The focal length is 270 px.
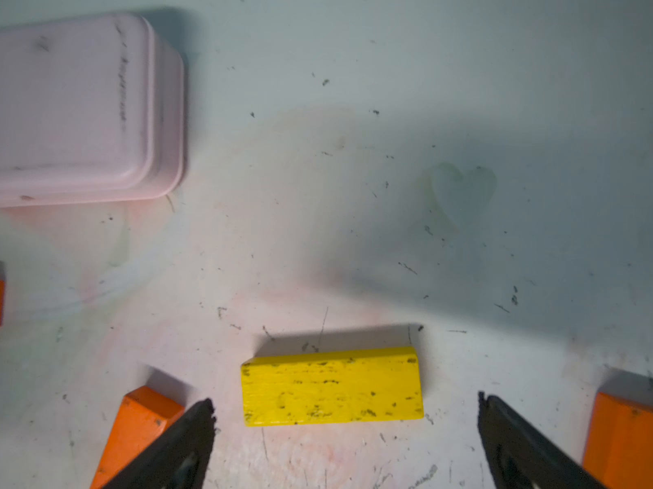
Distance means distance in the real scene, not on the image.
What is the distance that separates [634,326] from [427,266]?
0.334 ft

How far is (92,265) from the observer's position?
0.603 ft

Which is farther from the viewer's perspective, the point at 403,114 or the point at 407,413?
the point at 403,114

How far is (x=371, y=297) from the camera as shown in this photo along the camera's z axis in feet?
0.49

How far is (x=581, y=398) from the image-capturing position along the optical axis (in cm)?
12.8

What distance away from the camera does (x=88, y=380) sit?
0.18 metres

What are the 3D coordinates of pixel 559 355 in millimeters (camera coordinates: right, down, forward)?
(118, 52, 131)

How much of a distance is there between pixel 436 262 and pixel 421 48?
115 millimetres

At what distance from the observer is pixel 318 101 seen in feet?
0.55

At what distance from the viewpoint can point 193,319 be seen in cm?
16.8

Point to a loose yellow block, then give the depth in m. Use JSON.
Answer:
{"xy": [332, 387], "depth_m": 0.136}

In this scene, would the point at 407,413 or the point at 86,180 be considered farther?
the point at 86,180

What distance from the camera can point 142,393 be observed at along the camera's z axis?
0.16 m

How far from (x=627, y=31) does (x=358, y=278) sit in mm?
186

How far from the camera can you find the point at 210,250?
170 mm

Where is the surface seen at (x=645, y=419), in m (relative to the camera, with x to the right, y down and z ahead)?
(0.140, 0.072, 0.111)

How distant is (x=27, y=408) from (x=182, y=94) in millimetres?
211
